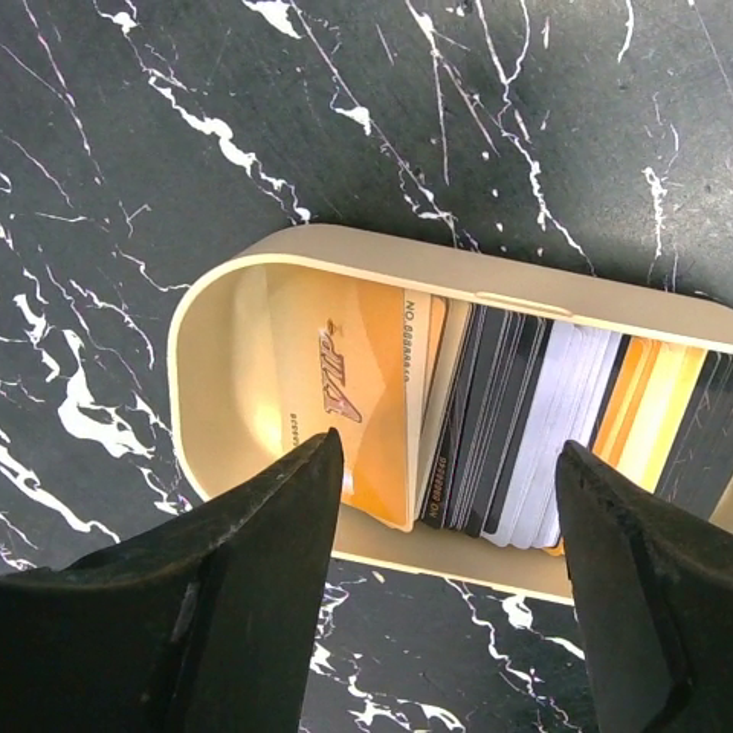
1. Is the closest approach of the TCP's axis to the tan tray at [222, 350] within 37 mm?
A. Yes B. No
B
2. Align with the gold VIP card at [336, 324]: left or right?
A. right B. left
B
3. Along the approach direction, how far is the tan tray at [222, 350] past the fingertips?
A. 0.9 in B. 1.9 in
B
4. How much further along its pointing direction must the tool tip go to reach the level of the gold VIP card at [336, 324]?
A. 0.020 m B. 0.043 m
B
